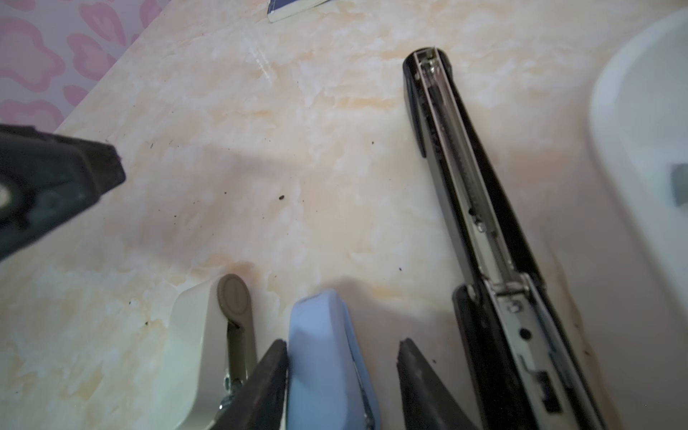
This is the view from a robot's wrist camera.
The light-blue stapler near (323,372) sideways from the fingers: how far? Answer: Left: 0.005 m.
